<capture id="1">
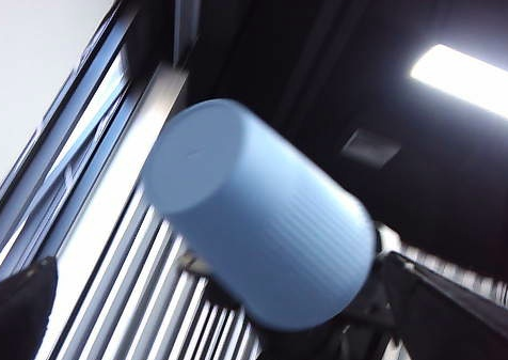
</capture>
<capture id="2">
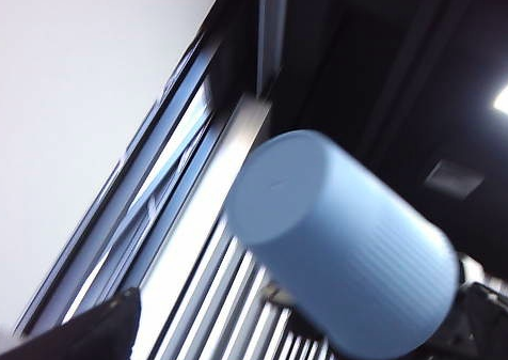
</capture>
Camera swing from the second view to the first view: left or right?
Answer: right
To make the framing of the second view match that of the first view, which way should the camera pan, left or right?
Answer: right
